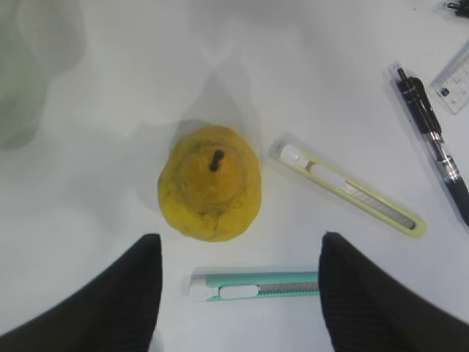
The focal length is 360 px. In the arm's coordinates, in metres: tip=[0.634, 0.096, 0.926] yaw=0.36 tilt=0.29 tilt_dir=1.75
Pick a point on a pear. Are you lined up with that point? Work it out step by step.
Pear: at (210, 184)
Where the gripper would land: (231, 207)
Error right in the picture ≈ -0.012 m
Error up in the picture ≈ 0.015 m
Picture right, in the arm's axes = (cos(yaw), sin(yaw)) = (cos(0.36), sin(0.36)) = (0.936, 0.352)
Picture up, in the arm's axes = (-sin(yaw), cos(yaw)) = (-0.352, 0.936)
Move = error right * picture right + error up * picture up = -0.012 * (0.936, 0.352) + 0.015 * (-0.352, 0.936) = (-0.017, 0.010) m
Goal = tip + move = (0.634, 0.096) + (-0.017, 0.010) = (0.617, 0.106) m
Distance to move = sqrt((-0.017)^2 + 0.010^2) = 0.01972 m
Lined up (within 0.02 m)? 0.01972 < 0.02, so yes
